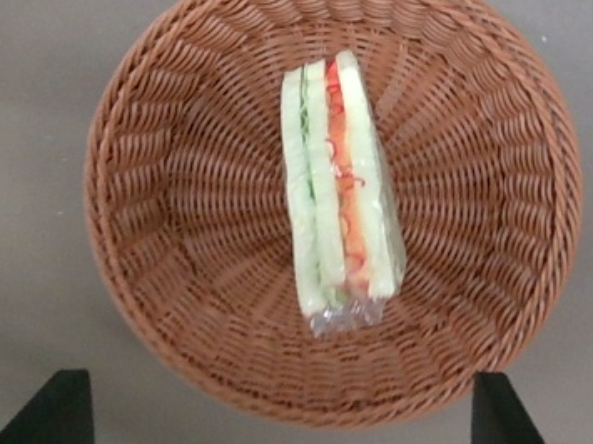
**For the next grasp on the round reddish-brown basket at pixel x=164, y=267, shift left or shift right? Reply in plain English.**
Aligning the TCP with the round reddish-brown basket at pixel x=164, y=267 requires a shift to the left.

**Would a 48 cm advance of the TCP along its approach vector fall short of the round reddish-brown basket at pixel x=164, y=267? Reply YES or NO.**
NO

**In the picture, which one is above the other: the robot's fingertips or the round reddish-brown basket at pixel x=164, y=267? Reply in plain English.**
The round reddish-brown basket at pixel x=164, y=267 appears above the robot's fingertips in the picture.

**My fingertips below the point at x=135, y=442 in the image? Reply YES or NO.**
NO.

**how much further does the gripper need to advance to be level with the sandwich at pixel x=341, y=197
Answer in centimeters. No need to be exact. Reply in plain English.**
The forward distance from the fingertips along the approach axis to the sandwich at pixel x=341, y=197 is 17 cm.

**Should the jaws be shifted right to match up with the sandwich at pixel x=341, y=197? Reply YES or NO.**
YES

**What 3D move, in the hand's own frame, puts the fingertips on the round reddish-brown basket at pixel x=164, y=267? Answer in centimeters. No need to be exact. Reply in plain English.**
The fingertips will meet the round reddish-brown basket at pixel x=164, y=267 after a gripper-frame move of 10 cm left, 5 cm down and 26 cm forward.

